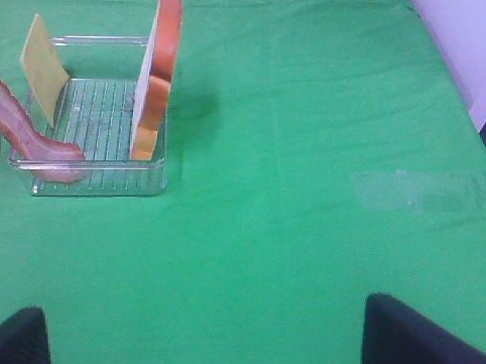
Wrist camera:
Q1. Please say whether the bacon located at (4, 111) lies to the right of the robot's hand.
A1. No.

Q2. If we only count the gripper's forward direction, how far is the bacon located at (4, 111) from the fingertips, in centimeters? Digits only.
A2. 33.0

